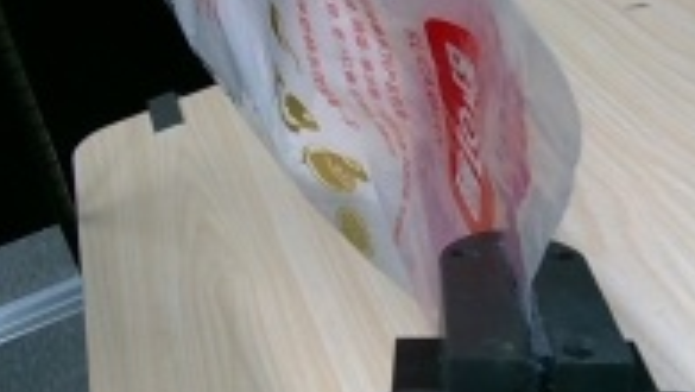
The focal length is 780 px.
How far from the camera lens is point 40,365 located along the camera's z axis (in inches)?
51.42

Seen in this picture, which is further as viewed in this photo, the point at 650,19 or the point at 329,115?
the point at 650,19

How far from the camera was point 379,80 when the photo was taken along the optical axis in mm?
147

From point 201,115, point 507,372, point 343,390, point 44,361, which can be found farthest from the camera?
point 44,361

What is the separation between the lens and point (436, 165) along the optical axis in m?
0.136

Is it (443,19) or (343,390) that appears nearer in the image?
(443,19)

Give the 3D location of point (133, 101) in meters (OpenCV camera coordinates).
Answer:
(-0.325, -0.144, 1.254)

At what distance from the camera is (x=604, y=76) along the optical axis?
1.471 feet

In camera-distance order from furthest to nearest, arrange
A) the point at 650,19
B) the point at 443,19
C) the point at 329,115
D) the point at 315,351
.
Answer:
the point at 650,19 → the point at 315,351 → the point at 329,115 → the point at 443,19

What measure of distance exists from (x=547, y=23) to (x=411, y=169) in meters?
0.401

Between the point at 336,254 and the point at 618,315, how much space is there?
5.64 inches

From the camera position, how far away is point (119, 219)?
46.8cm

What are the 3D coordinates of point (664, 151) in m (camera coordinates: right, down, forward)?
(0.162, -0.023, 0.383)

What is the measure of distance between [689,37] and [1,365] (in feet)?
4.036

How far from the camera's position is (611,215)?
357 millimetres

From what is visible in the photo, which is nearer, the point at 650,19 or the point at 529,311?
the point at 529,311

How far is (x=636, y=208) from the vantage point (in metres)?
0.357

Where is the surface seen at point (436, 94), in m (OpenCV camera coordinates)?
(0.015, -0.016, 0.126)

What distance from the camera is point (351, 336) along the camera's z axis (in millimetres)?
345

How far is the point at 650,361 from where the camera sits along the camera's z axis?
0.290 m

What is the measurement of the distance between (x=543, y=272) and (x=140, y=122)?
1.594 feet

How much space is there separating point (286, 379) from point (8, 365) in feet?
3.742

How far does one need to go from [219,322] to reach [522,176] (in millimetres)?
297
